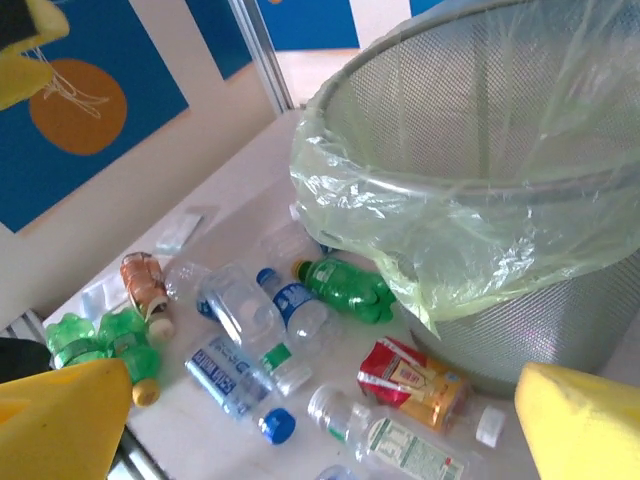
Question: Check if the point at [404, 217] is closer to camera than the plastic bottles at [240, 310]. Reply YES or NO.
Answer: YES

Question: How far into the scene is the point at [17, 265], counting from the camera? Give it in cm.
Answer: around 69.1 cm

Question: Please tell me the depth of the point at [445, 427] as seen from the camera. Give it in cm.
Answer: around 33.8 cm

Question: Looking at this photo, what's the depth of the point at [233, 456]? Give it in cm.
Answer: around 41.7 cm

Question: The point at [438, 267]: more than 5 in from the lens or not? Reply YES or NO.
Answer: YES

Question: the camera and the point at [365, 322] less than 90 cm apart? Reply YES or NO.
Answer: YES

